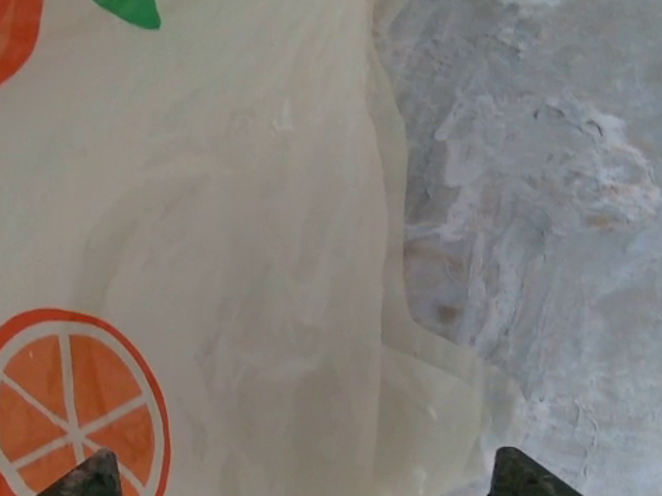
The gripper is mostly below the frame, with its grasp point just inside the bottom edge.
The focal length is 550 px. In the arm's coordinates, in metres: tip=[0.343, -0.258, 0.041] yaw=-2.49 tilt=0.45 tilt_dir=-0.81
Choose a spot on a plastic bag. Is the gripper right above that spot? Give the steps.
Plastic bag: at (243, 233)
Going straight down, the gripper lands at: (312, 427)
Error right in the image ~ -0.016 m
Error up in the image ~ 0.045 m
Image right, in the arm's axes = (cos(yaw), sin(yaw)) = (cos(-2.49), sin(-2.49)) = (-0.795, -0.606)
Image up, in the arm's axes = (-sin(yaw), cos(yaw)) = (0.606, -0.795)
Move = error right * image right + error up * image up = -0.016 * (-0.795, -0.606) + 0.045 * (0.606, -0.795) = (0.040, -0.026) m
New position = tip + move = (0.343, -0.258) + (0.040, -0.026) = (0.383, -0.284) m
Length of the move = sqrt(0.040**2 + (-0.026)**2) = 0.048 m
Lined up (within 0.02 m)? 0.048 >= 0.02, so no
